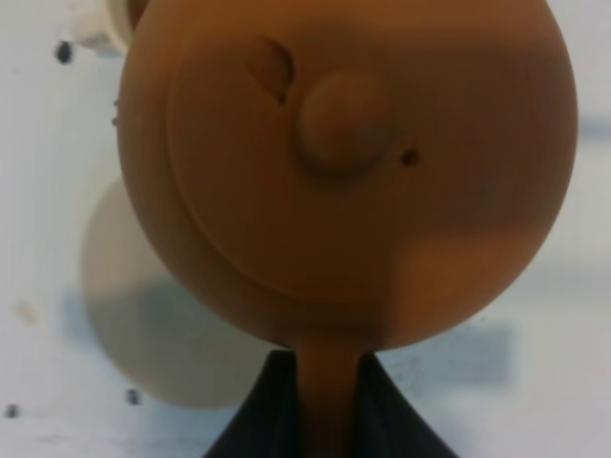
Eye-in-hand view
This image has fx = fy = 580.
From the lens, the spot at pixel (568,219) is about 198 mm away.
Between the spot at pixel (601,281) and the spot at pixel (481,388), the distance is 57 mm.
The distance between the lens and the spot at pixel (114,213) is 266 mm.
